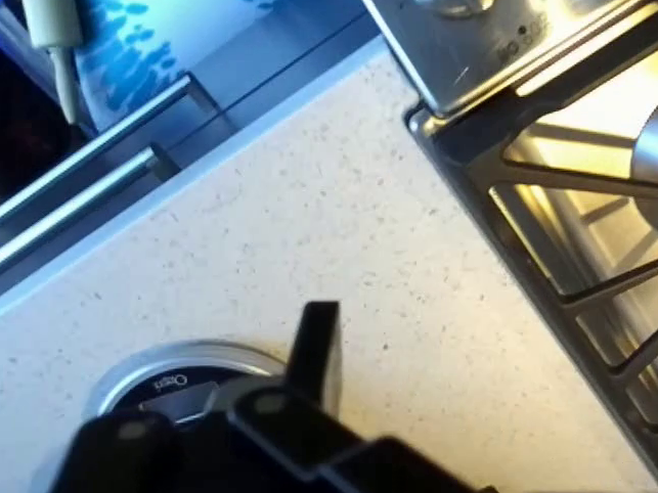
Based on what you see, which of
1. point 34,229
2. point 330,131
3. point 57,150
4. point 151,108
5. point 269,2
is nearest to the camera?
point 330,131

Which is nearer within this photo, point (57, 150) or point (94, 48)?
point (94, 48)

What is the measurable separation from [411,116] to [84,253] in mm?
211

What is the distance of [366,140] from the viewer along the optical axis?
0.424 metres

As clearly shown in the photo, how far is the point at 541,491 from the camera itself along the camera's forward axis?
1.872 feet

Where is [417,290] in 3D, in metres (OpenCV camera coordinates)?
(0.057, 0.028, 0.476)

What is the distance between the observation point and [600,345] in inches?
18.60

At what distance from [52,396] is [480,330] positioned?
11.26 inches

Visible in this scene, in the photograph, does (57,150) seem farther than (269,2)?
Yes

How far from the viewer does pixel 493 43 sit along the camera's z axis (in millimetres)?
369

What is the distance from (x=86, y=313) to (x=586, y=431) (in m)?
0.357

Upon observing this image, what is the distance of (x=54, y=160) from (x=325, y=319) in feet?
3.278

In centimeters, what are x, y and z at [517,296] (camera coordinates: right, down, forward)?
(12.2, 3.2, 47.7)

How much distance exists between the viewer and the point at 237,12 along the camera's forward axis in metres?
0.917

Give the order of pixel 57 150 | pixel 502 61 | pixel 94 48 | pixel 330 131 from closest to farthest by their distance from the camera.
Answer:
pixel 502 61
pixel 330 131
pixel 94 48
pixel 57 150

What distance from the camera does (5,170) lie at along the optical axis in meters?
1.047

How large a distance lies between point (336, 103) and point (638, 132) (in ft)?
0.584

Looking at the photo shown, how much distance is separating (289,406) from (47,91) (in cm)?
100.8

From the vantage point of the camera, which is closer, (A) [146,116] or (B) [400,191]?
(B) [400,191]

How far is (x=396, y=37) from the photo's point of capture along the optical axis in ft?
1.246

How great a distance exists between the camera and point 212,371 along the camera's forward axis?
0.480m

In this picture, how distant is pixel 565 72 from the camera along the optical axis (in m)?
0.375

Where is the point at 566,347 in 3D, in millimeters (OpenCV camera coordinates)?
(152, 65, 469)
